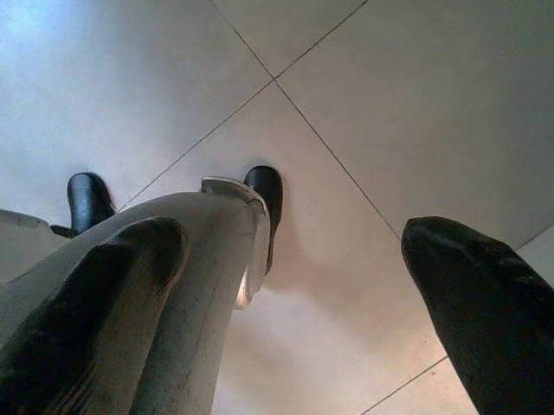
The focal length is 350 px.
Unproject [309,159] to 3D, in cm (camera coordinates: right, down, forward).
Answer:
(5.4, -7.3, 58.4)

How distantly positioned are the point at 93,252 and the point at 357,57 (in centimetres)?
56.3

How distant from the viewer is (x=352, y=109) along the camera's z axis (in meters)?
0.57

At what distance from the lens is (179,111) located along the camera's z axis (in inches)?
23.01

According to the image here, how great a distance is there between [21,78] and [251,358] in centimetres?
63.3

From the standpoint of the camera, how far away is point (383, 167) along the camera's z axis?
578mm

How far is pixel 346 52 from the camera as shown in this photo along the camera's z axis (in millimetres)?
554

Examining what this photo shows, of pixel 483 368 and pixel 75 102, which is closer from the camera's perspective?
pixel 483 368

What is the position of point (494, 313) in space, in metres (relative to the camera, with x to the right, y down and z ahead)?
(0.041, 0.021, 0.066)

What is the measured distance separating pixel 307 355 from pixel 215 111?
0.46m

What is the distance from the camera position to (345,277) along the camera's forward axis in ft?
2.00

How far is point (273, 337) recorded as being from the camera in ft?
2.08

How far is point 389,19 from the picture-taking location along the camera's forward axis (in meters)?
0.54

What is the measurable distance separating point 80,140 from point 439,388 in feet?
2.54

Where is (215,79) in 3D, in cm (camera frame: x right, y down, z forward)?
(-10.1, -20.4, 57.4)

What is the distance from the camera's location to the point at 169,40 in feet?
1.87

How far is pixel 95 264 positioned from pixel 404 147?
0.57 meters

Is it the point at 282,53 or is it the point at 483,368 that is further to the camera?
the point at 282,53

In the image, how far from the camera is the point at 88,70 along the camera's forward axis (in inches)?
23.05

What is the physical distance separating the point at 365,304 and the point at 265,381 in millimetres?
235
